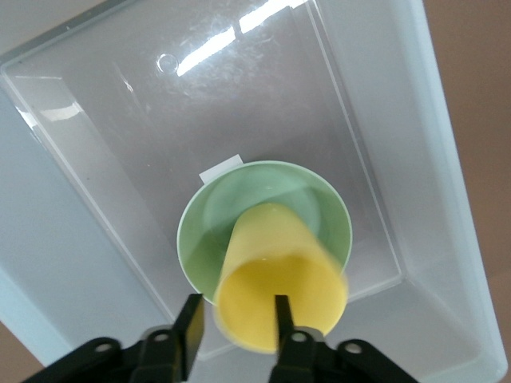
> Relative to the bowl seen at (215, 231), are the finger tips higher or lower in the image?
The finger tips are lower in the image.
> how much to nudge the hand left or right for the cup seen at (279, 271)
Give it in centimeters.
Seen from the wrist camera, the cup seen at (279, 271) is offset from the fingertips by 2.7 centimeters to the right.
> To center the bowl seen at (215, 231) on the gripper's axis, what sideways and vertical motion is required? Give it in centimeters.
The alignment correction needed for the bowl seen at (215, 231) in the gripper frame is 2.5 centimeters to the left and 2.2 centimeters up.
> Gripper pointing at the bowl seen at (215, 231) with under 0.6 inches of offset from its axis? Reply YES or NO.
NO.
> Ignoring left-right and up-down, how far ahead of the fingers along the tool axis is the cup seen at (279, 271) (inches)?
For the fingertips to be even with the cup seen at (279, 271), the arm must advance 3.1 inches.
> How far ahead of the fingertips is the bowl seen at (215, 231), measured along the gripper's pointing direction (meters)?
Ignoring sideways offset, the bowl seen at (215, 231) is ahead of the fingertips along the gripper's pointing direction by 0.101 meters.
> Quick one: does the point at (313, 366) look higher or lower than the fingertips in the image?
The point at (313, 366) is lower in the image.
